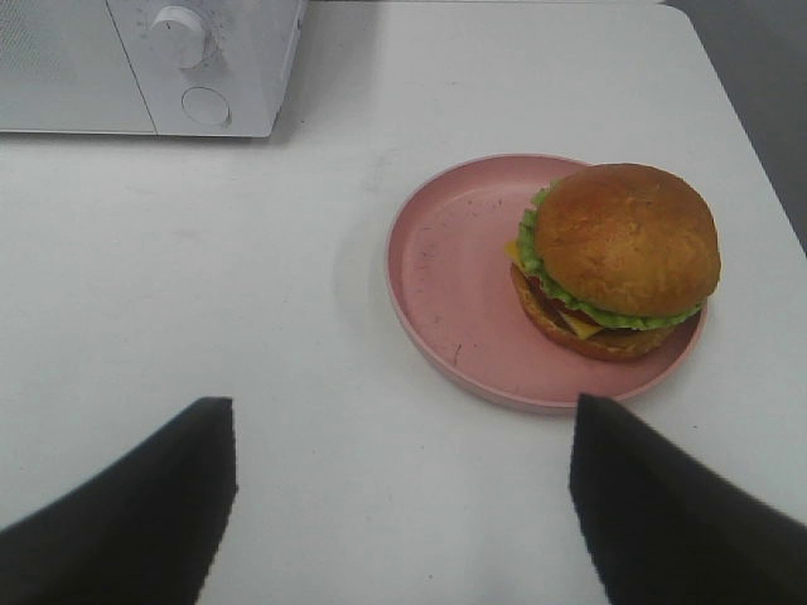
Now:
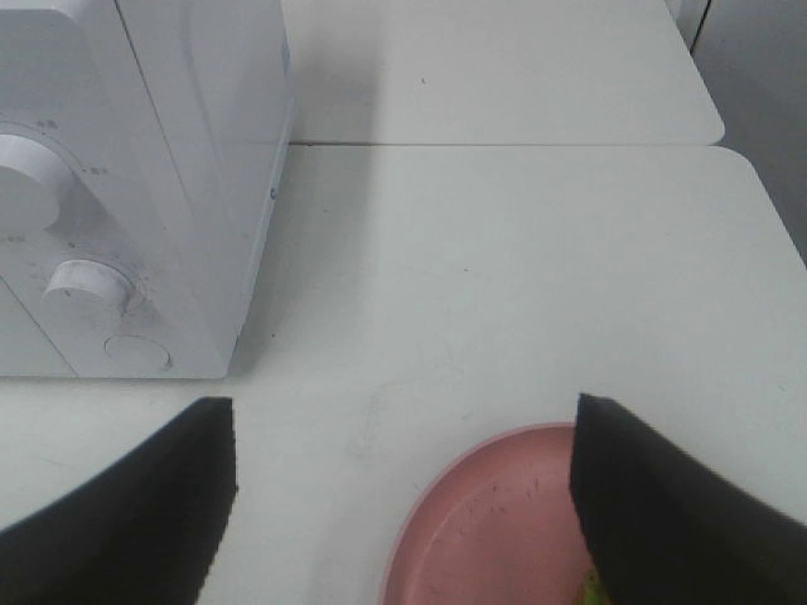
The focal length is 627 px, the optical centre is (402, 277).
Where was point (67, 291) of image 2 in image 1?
[168, 24]
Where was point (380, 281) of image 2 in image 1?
[385, 89]
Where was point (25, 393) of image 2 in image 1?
[115, 151]
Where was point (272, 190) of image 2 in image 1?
[299, 21]
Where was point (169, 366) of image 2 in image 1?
[228, 122]
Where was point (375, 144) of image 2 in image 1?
[381, 1]
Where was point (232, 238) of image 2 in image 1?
[274, 29]
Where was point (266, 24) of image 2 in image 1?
out of view
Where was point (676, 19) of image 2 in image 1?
out of view
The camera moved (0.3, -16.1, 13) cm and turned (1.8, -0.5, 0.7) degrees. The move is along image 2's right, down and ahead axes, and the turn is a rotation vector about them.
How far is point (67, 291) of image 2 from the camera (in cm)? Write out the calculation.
Match in image 1: (168, 24)
Lens distortion: small
With the camera's turn undone = (168, 24) rotated by (-1.8, 0.5, -0.7) degrees = (174, 50)
Shift in y = 50 - 291 = -241 px
Pixels from centre = 50 - 277 = -227 px
Depth = (focal length * move down - pixels from centre * move ahead) / shift = (627 * (-16.1) - (-227) * 13) / (-241) = (-10094.7 - (-2951)) / (-241) = -7143.7 / (-241) = 29.6 cm
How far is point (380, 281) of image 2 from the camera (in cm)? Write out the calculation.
Match in image 1: (385, 89)
Lens distortion: small
With the camera's turn undone = (385, 89) rotated by (-1.8, 0.5, -0.7) degrees = (388, 110)
Shift in y = 110 - 281 = -171 px
Pixels from centre = 110 - 277 = -167 px
Depth = (focal length * move down - pixels from centre * move ahead) / shift = (627 * (-16.1) - (-167) * 13) / (-171) = (-10094.7 - (-2171)) / (-171) = -7923.7 / (-171) = 46.3 cm
